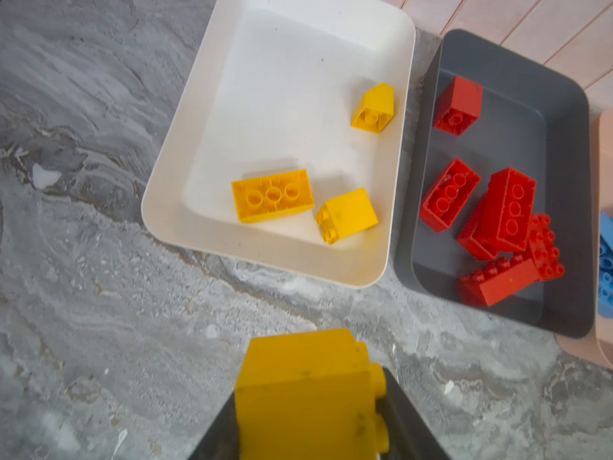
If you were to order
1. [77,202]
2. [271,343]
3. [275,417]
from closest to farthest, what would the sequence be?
[275,417] → [271,343] → [77,202]

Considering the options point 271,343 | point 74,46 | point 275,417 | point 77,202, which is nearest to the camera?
point 275,417

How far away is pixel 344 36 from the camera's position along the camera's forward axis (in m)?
0.294

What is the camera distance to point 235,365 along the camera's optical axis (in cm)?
20.7

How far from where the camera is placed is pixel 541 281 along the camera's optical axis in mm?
268

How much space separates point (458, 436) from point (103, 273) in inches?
12.91

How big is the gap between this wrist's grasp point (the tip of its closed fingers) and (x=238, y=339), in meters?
0.136

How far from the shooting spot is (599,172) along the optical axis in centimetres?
26.2

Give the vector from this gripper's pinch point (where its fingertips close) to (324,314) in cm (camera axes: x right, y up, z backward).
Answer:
(1.4, -1.7, -13.4)

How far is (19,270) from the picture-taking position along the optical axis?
201mm

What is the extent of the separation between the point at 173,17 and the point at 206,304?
10.56 inches

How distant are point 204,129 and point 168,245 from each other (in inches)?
4.14

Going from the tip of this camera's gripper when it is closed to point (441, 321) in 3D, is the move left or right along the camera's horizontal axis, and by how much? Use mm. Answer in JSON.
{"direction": "right", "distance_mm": 128}

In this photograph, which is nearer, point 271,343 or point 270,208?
point 271,343

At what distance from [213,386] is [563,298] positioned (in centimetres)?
33.7

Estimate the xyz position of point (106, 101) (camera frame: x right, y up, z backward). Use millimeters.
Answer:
(-179, 107, -240)

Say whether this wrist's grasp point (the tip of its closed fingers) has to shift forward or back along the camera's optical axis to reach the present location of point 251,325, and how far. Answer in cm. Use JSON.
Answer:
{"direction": "forward", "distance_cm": 12.4}

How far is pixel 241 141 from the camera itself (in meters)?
0.250

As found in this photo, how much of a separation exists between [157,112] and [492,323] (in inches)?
14.74

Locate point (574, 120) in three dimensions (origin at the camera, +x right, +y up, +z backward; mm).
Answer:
(310, 117, -290)

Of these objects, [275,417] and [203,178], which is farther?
[203,178]

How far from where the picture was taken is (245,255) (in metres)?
0.224

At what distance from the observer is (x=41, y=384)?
187 millimetres

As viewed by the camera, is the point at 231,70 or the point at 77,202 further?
the point at 231,70

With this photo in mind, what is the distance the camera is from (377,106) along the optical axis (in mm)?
246

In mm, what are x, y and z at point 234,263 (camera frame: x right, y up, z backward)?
(-63, -28, -226)

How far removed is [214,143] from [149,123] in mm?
58
